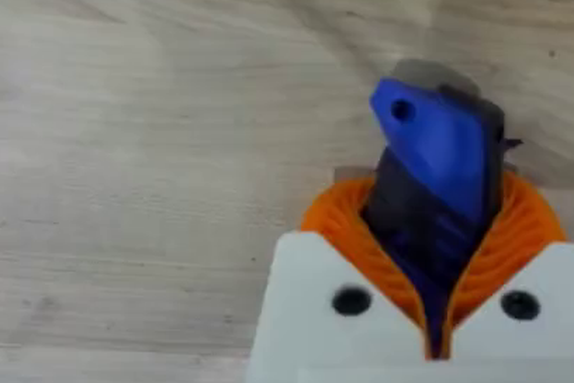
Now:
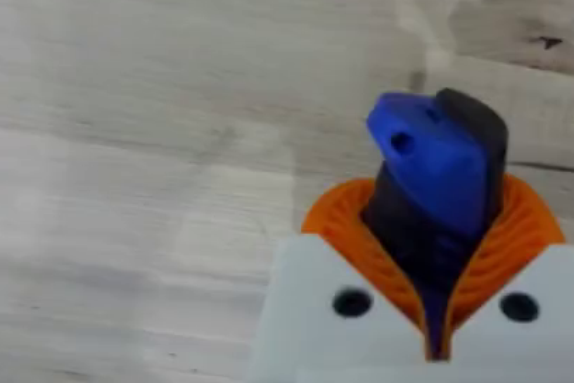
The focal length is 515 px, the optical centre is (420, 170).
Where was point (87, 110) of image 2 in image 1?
out of view
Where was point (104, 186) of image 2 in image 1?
out of view
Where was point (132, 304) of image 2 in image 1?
out of view
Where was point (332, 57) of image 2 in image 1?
[188, 188]
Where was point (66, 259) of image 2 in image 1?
out of view
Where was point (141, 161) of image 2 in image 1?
out of view
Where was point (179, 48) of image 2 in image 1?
out of view
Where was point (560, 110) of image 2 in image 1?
hidden
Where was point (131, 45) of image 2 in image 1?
out of view
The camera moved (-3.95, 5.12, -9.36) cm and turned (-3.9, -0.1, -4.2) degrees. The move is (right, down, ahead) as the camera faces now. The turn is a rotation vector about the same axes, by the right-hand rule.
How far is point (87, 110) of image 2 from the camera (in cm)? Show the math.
Match in image 1: out of view, so can't triangulate
Estimated depth: about 30.7 cm
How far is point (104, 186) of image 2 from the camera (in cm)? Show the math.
Match in image 1: out of view, so can't triangulate
Estimated depth: about 32.8 cm
